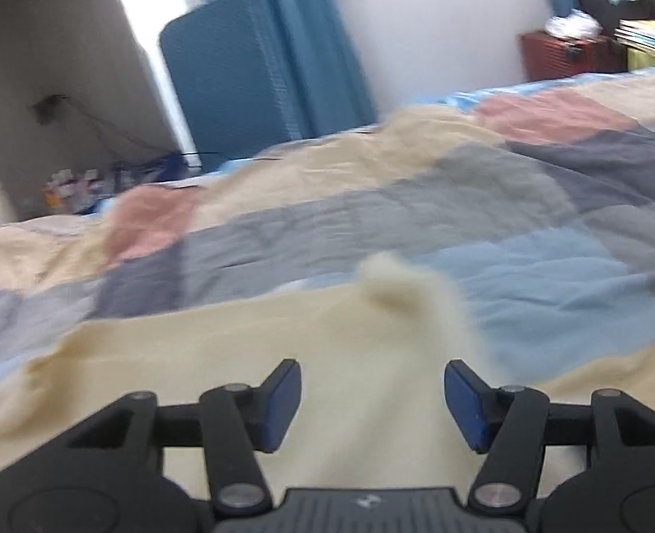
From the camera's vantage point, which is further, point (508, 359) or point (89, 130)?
point (89, 130)

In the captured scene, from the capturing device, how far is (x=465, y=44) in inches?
73.57

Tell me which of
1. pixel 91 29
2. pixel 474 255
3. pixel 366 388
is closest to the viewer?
pixel 366 388

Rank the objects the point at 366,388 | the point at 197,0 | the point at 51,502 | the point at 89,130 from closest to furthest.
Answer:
the point at 51,502
the point at 366,388
the point at 89,130
the point at 197,0

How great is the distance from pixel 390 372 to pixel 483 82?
213.2 cm

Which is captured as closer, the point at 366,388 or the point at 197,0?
the point at 366,388

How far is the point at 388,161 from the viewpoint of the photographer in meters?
0.531

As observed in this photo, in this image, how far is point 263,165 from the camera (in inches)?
25.87

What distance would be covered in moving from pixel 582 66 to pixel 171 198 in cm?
156.5

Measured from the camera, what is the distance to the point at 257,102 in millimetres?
1263

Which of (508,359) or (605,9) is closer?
(508,359)

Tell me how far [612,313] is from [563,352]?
0.047m

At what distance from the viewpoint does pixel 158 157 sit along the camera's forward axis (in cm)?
135.2

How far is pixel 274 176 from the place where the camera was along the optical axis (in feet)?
2.022

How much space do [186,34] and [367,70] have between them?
104.2 cm

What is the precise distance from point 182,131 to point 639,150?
1314 millimetres

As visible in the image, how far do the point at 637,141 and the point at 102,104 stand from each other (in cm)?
146.1

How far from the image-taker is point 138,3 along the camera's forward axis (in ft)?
3.786

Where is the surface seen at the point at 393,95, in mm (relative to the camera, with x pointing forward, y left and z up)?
(2037, -312, 846)

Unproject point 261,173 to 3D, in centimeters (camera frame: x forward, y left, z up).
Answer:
(63.8, 9.9, 13.8)

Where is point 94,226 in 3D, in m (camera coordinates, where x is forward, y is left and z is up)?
(0.694, 0.413, 0.069)

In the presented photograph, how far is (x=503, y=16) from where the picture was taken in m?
1.769

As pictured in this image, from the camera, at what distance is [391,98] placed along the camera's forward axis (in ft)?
6.718
